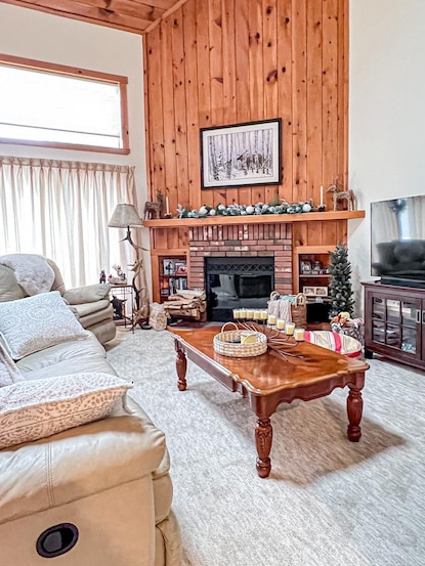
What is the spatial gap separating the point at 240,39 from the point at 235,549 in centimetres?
504

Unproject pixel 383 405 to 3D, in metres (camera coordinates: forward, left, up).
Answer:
(2.52, -1.10, -0.79)

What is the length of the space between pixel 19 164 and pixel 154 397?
3.20m

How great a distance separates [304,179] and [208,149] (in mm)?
1283

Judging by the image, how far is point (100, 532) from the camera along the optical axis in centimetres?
103

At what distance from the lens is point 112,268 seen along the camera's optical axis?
201 inches

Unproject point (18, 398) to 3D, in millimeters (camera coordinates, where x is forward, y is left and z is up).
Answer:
(1049, 506, -302)

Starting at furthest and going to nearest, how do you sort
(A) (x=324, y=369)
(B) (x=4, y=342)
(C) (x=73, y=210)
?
(C) (x=73, y=210), (B) (x=4, y=342), (A) (x=324, y=369)

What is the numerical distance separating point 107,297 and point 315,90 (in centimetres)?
320

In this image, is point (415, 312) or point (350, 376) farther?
point (415, 312)

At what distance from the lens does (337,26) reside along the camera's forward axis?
162 inches

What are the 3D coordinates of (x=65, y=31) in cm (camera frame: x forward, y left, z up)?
(462, 174, 298)

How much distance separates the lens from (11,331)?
2.45 m

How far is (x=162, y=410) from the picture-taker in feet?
8.34

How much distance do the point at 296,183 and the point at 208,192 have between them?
1.13 metres

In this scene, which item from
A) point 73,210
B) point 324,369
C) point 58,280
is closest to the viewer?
point 324,369

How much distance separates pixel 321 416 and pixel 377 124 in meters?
2.97

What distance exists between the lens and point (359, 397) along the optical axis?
2.06 metres

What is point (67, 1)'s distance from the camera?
4.47 m

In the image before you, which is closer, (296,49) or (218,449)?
(218,449)

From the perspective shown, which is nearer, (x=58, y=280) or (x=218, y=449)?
(x=218, y=449)

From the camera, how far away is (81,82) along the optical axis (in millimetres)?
4821

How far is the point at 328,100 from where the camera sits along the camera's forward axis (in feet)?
14.0
